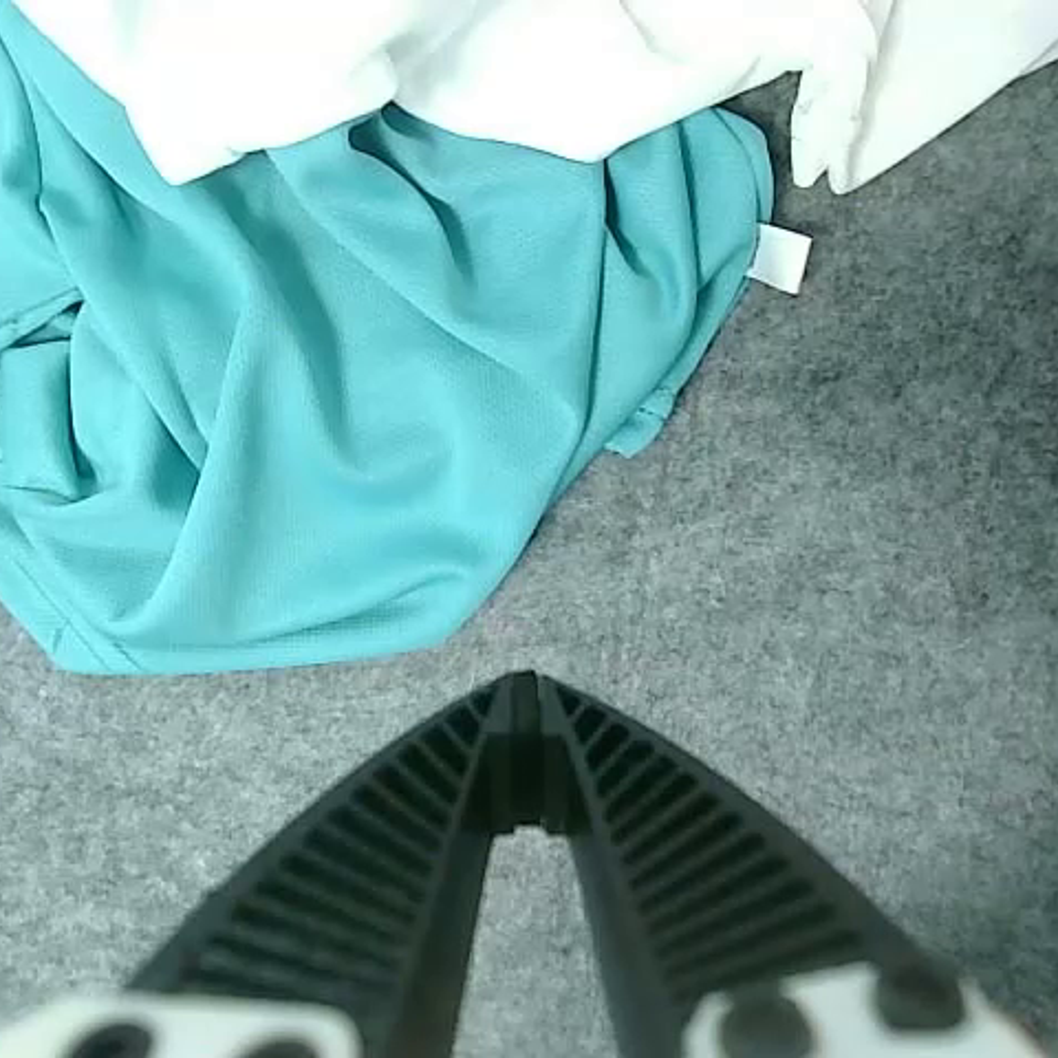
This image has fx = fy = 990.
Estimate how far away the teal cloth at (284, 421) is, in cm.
23.1
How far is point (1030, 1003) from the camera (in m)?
0.246
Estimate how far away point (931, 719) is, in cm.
23.7
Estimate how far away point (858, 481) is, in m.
0.229
